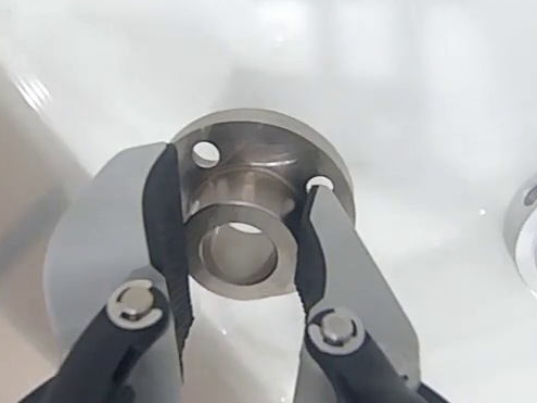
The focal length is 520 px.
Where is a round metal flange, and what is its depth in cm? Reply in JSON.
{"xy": [250, 168], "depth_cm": 13.1}
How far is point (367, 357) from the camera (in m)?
0.083
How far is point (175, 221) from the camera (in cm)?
12.5
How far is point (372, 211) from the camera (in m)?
0.180
